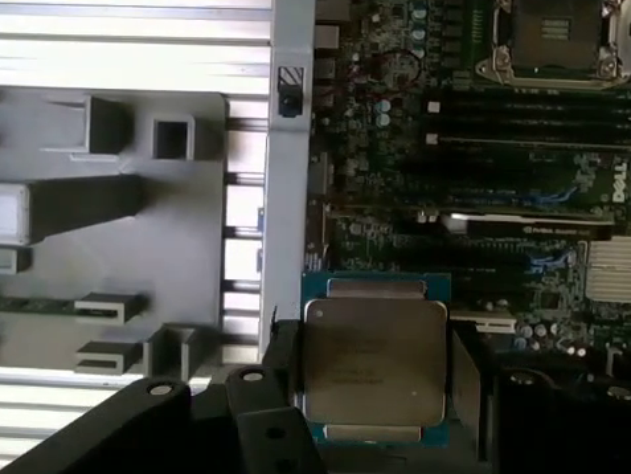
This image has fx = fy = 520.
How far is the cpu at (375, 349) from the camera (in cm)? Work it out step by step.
Actual size ~ 5.1 cm
Endpoints: (375, 273), (375, 442)
Size in the image = 442 - 273 = 169 px
Distance = focal length * actual size / size in the image = 520 * 5.1 / 169 = 15.7 cm
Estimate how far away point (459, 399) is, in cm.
14.2
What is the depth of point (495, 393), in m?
0.111
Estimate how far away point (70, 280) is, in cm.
38.2
